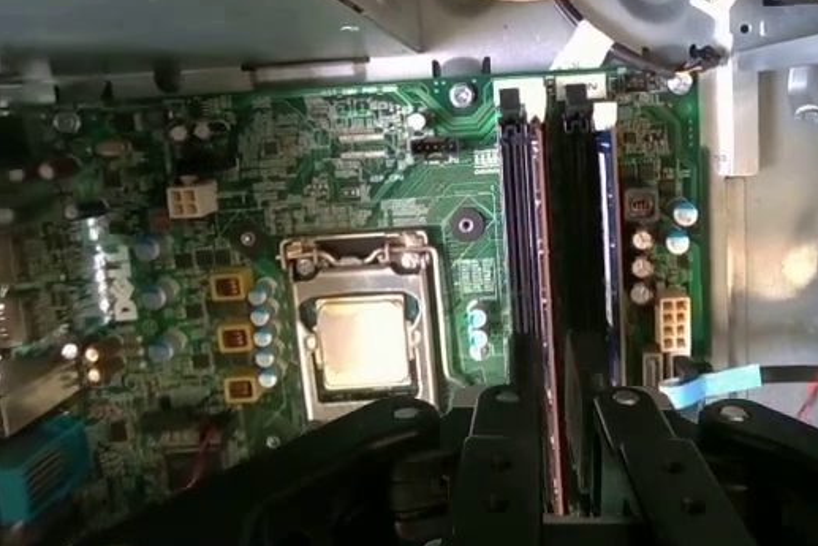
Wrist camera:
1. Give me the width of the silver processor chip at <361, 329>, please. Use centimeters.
3.2 centimeters.
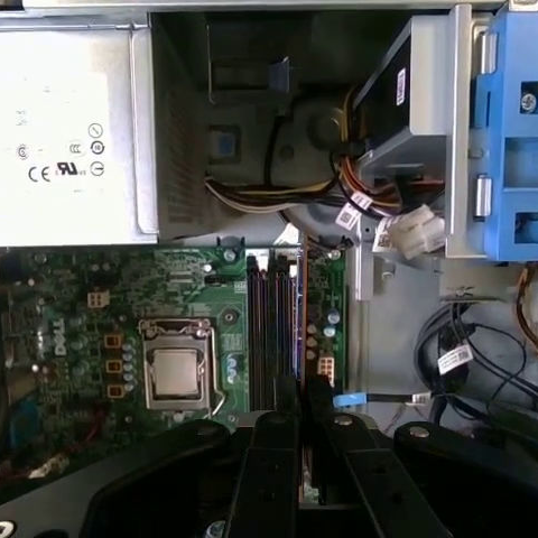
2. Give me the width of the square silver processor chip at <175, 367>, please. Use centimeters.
3.2 centimeters.
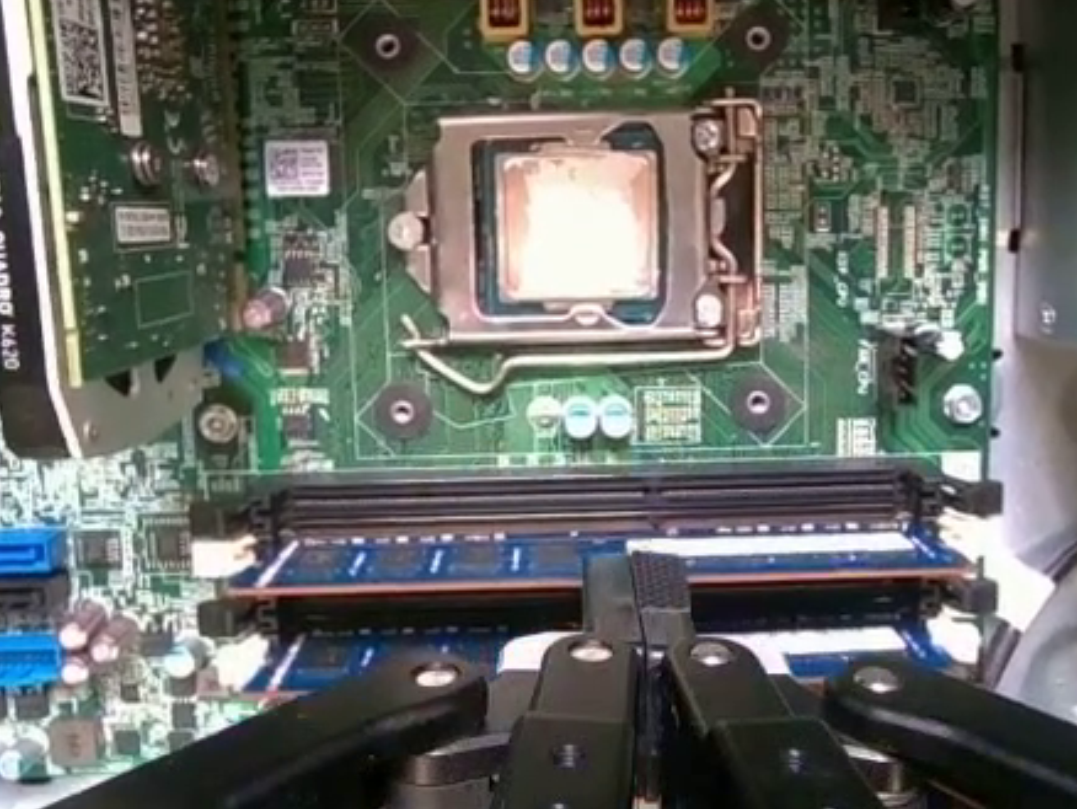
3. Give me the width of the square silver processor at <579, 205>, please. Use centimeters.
3.2 centimeters.
